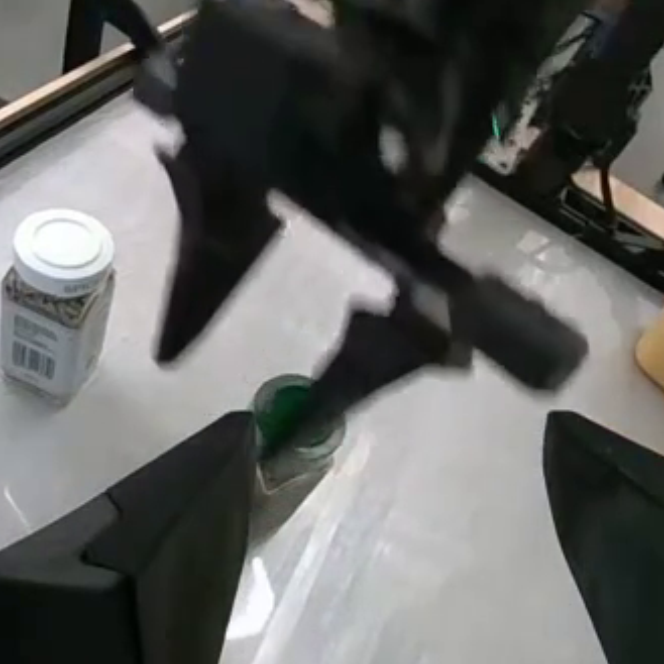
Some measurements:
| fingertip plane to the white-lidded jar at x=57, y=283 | 186 mm |
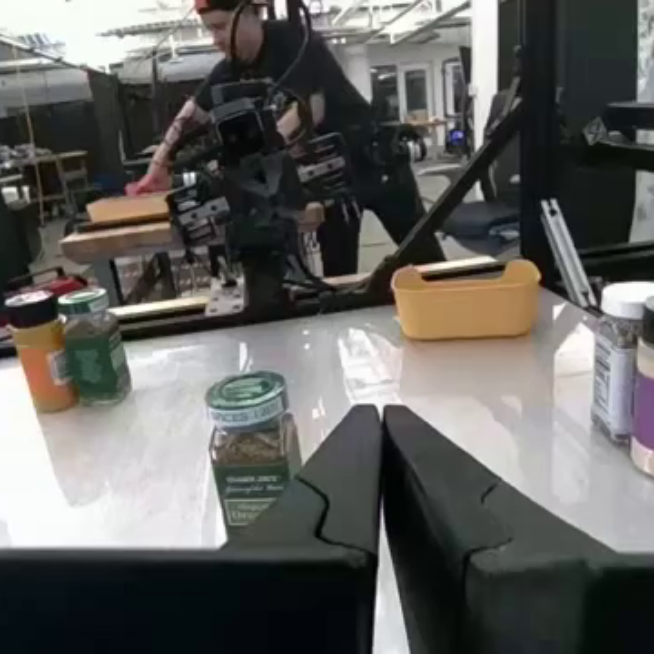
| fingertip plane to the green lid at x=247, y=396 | 180 mm |
